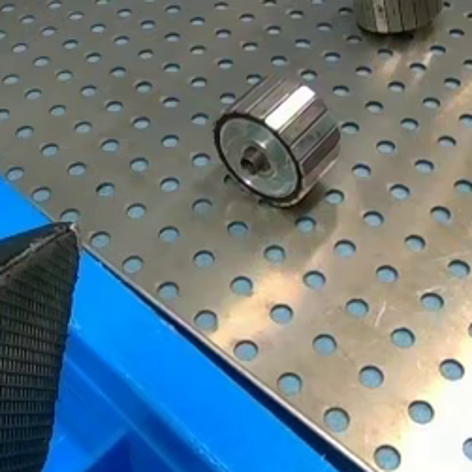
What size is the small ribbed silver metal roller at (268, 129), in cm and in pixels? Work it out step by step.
Real size ≈ 3.5 cm
Edges: (239, 100), (318, 179)
Size in pixels = √((318 - 239)² + (179 - 100)²) = 112 px
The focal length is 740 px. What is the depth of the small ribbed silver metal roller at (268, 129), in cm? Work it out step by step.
Distance = focal length × real size / size in pixels = 740 × 3.5 / 112 = 23.1 cm
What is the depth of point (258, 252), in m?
0.229
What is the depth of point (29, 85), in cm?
29.4
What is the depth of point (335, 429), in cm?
18.7
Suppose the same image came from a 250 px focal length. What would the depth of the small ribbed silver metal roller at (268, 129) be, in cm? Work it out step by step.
Distance = focal length × real size / size in pixels = 250 × 3.5 / 112 = 7.8 cm
